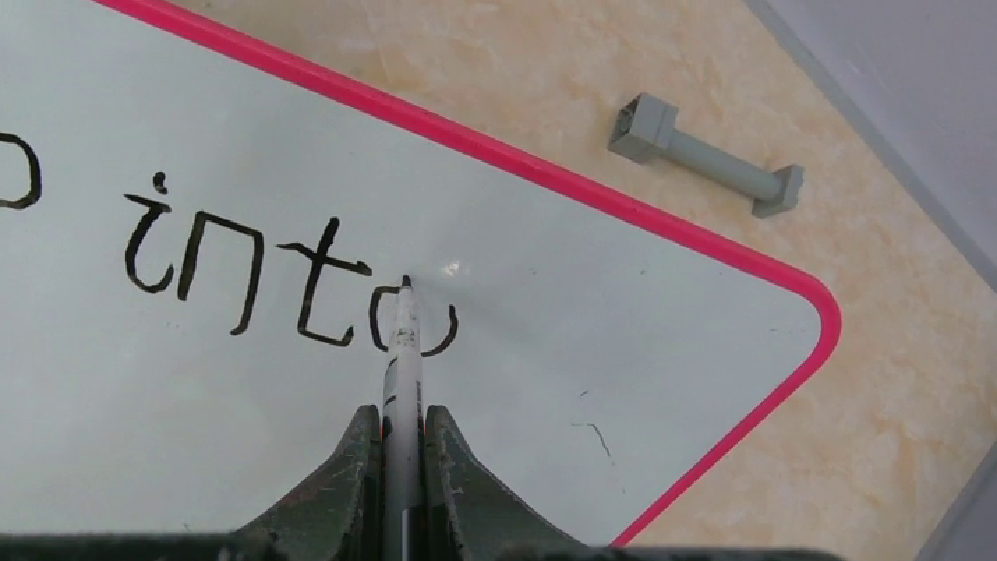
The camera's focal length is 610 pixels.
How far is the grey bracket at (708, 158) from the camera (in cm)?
43.3
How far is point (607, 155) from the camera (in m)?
0.430
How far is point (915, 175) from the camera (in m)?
0.480
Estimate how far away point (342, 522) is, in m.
0.077
